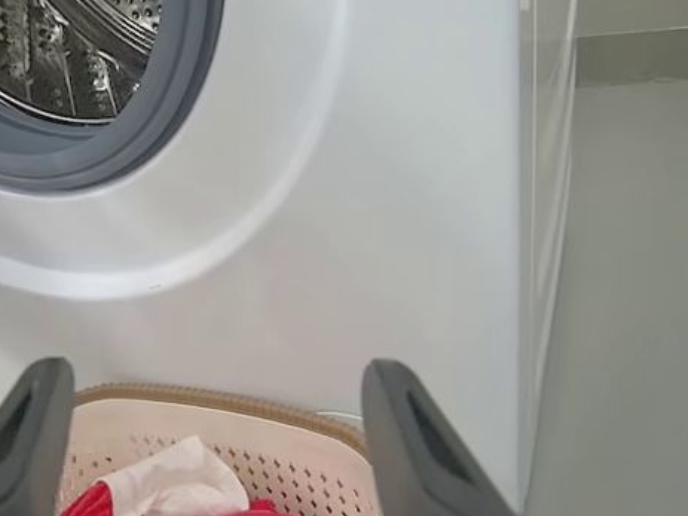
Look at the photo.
Where along the depth axis is the spot at pixel (445, 186), counting from the camera?
A) 26.7 cm
B) 38.9 cm
Answer: B)
Tell me the distance from the viewpoint to the spot at pixel (525, 228).
A) 40.8 cm
B) 21.7 cm
C) 11.5 cm
Answer: A)
Which has the larger depth value, the spot at pixel (121, 202) or the spot at pixel (384, 52)?
A) the spot at pixel (121, 202)
B) the spot at pixel (384, 52)
Answer: A)
